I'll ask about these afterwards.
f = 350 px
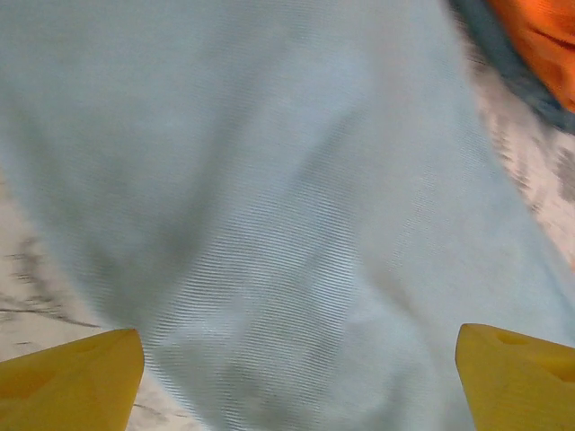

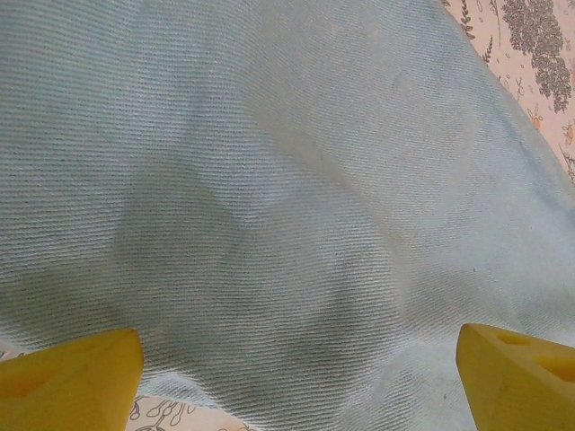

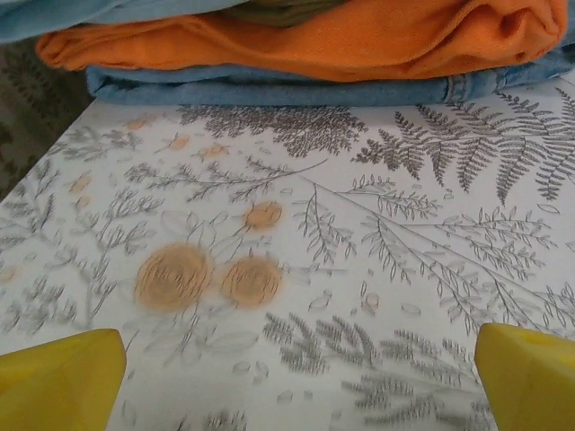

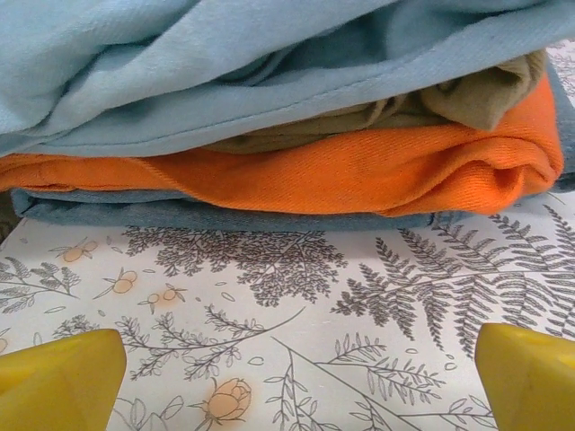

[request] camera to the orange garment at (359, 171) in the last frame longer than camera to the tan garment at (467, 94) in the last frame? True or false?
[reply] true
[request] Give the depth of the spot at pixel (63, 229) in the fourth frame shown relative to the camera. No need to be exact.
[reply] 234 millimeters
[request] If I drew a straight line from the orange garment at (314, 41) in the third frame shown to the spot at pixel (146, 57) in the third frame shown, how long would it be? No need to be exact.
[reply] 128 millimeters
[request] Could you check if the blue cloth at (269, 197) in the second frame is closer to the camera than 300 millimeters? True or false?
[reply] true
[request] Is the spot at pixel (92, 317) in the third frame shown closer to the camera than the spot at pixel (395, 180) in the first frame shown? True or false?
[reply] true
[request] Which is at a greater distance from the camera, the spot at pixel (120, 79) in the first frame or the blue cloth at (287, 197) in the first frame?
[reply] the blue cloth at (287, 197) in the first frame
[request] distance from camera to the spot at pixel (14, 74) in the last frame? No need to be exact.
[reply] 119 millimeters
